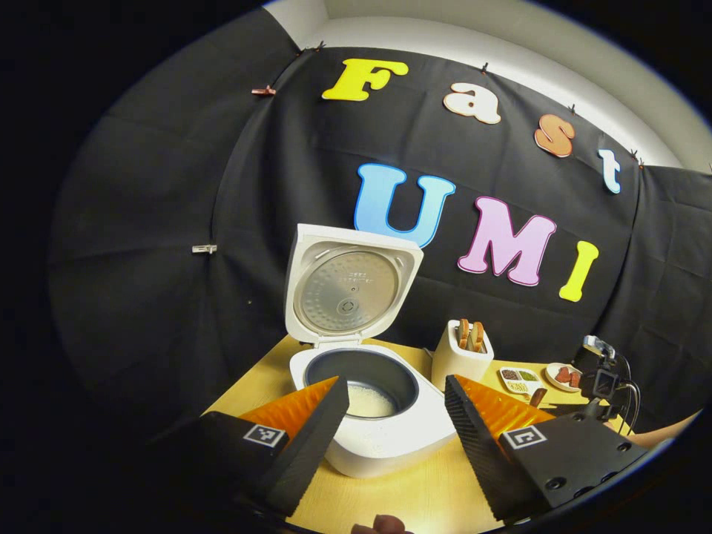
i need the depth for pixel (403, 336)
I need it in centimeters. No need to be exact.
Depth: 80 centimeters.

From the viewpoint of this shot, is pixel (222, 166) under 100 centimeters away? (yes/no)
Yes.

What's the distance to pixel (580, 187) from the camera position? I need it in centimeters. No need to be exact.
Its depth is about 58 centimeters.

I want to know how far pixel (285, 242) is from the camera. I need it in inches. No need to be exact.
31 inches.

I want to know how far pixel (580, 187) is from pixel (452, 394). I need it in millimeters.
Around 1074 millimeters.

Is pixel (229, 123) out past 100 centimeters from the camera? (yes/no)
No.

